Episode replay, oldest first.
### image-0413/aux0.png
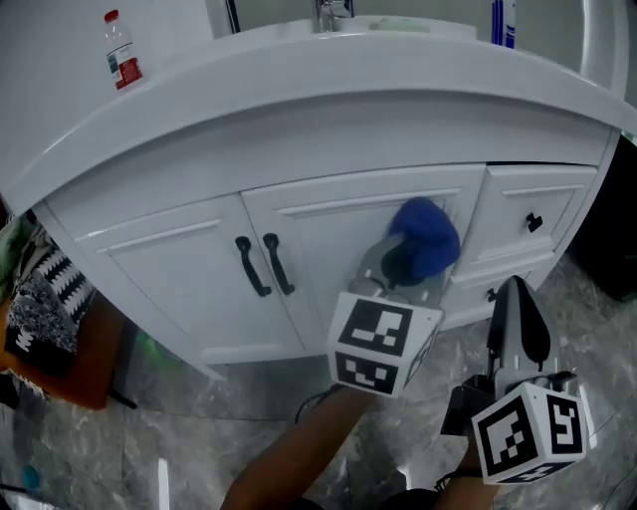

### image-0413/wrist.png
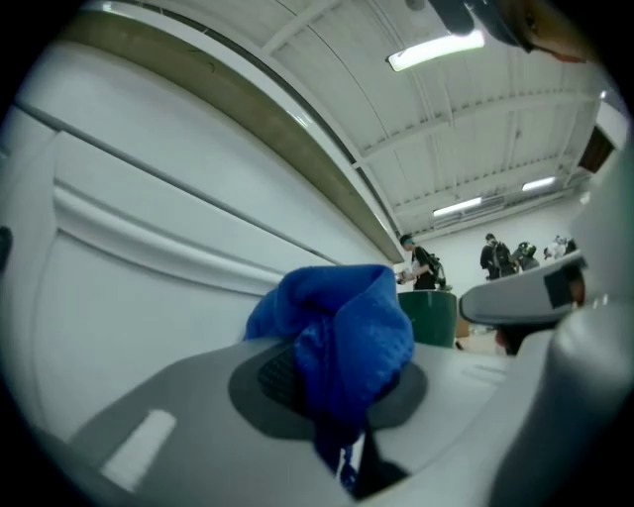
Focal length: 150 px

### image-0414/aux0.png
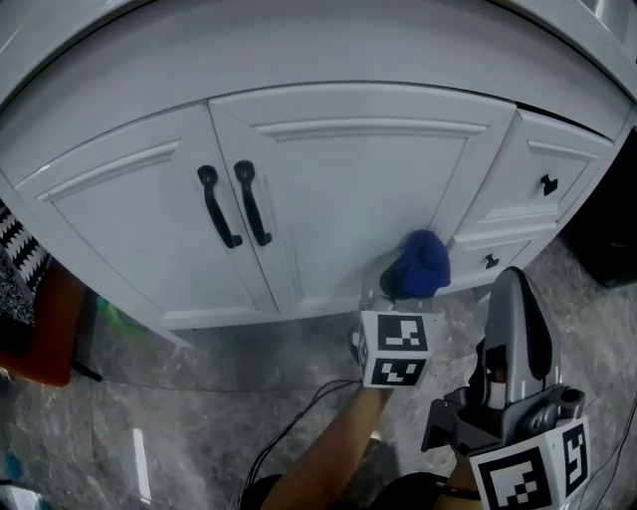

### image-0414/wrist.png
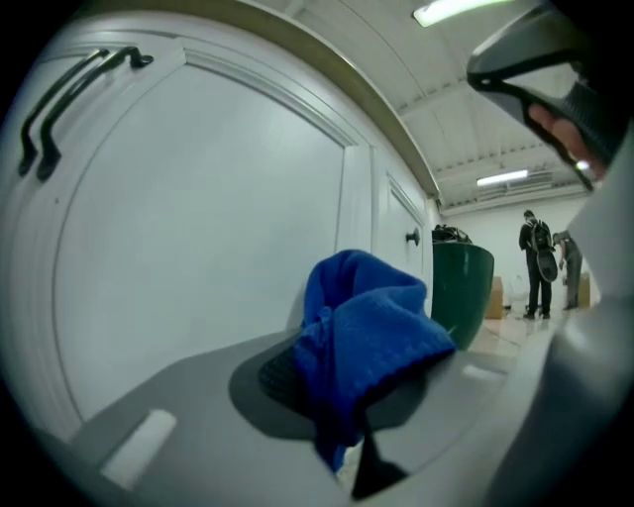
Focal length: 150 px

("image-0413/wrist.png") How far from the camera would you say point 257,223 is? It's roughly 0.11 metres from the lens.
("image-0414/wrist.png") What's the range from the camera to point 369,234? That's 0.16 metres.
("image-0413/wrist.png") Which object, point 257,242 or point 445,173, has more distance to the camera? Point 445,173 is further away.
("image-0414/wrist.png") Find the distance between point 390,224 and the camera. 0.20 metres.
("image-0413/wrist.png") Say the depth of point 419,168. Point 419,168 sits about 2.25 metres away.
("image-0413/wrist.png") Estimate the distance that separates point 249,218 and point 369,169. Roughly 2.63 metres in a straight line.
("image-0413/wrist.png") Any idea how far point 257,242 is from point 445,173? Straight line: 3.67 metres.
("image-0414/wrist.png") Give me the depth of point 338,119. Looks like 0.15 metres.
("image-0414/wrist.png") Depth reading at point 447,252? Roughly 0.64 metres.
